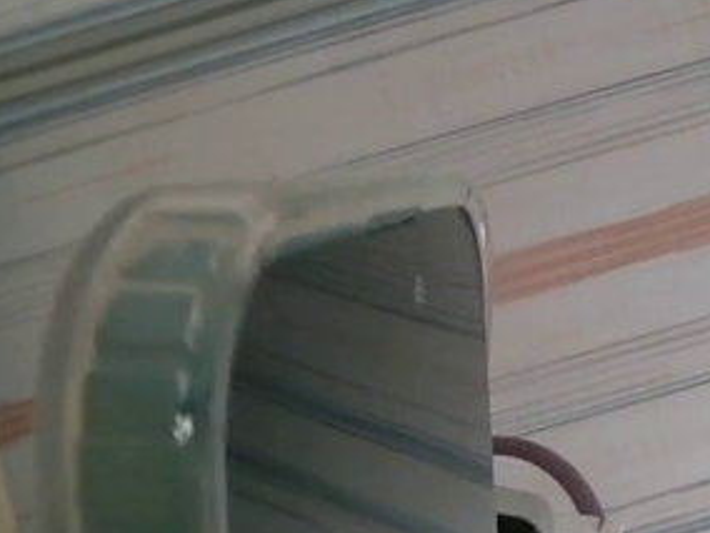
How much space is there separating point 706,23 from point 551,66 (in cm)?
12.5

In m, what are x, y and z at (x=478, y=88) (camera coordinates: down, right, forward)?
(-0.138, 0.097, 0.761)

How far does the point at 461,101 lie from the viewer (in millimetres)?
763

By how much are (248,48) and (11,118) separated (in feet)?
0.640

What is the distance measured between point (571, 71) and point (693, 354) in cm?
23.9

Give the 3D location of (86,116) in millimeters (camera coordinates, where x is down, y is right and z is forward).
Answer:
(-117, -207, 810)

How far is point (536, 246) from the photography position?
746 mm

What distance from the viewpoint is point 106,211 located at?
31.64 inches

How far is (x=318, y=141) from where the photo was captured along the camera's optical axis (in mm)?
779

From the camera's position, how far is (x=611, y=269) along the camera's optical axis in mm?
736

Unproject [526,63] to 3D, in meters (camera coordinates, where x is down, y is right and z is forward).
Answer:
(-0.158, 0.134, 0.757)

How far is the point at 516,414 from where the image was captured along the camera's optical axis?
0.739 metres

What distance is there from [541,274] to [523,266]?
0.015 meters

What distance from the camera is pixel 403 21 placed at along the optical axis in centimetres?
77.4

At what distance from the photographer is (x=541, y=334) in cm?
74.1

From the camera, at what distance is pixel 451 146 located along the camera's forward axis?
76.2cm
